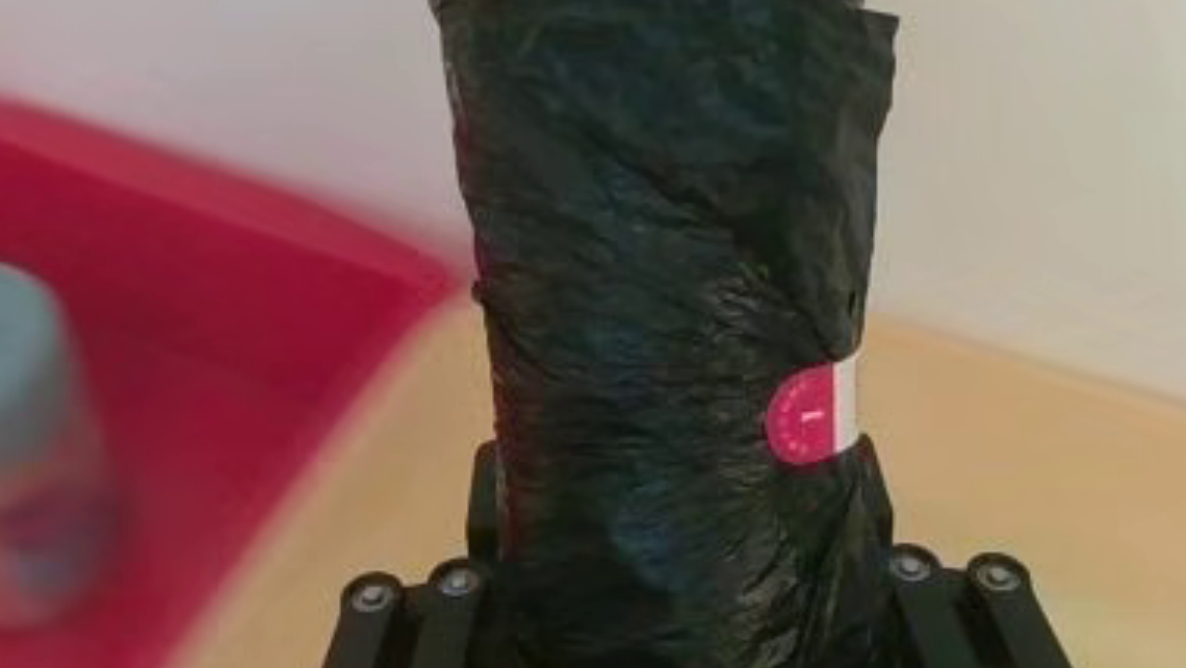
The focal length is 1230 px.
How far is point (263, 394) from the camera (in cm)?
34.5
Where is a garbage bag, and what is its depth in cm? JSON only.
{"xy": [669, 70], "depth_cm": 11.2}
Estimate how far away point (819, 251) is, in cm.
12.0
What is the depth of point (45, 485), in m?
0.273
